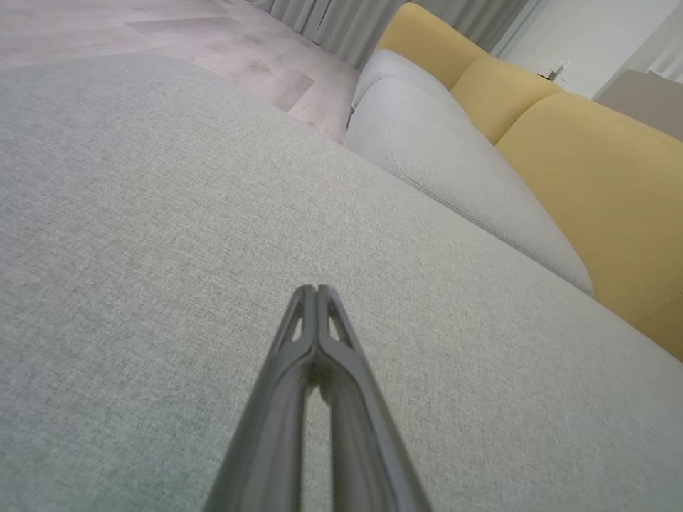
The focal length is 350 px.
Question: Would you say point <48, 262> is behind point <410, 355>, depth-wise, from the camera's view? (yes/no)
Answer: no

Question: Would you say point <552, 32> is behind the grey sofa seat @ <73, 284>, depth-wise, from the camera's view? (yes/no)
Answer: yes

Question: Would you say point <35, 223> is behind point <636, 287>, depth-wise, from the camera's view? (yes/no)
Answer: no

